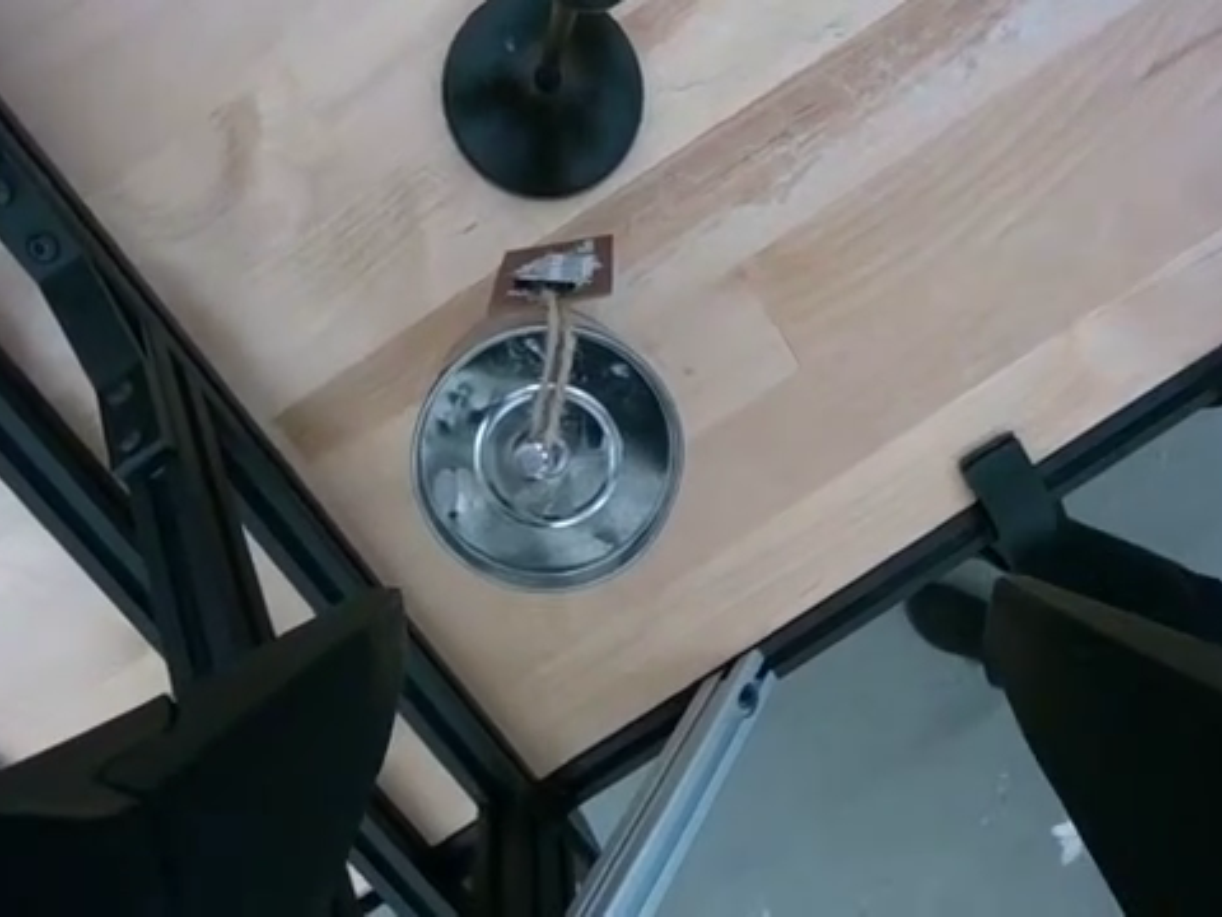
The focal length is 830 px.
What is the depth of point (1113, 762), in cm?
8.3
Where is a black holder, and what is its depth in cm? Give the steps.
Pixel: (543, 72)
Endpoints: (444, 99), (642, 99)
Size in the image = 642 - 444 = 198 px
Physical size ≈ 6.8 cm
Distance = focal length * physical size / size in the image = 830 * 6.8 / 198 = 28.5 cm
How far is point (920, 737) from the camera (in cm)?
126.6
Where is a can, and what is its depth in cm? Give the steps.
Pixel: (548, 520)
Endpoints: (483, 571), (614, 337)
Size in the image = sqrt((614 - 483)^2 + (571 - 337)^2) = 268 px
Physical size ≈ 7.4 cm
Distance = focal length * physical size / size in the image = 830 * 7.4 / 268 = 22.9 cm
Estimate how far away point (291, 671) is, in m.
0.079
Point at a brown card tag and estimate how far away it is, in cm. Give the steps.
Pixel: (566, 268)
Endpoints: (497, 276), (611, 265)
Size in the image = sqrt((611 - 497)^2 + (276 - 265)^2) = 115 px
Physical size ≈ 3.3 cm
Distance = focal length * physical size / size in the image = 830 * 3.3 / 115 = 23.8 cm
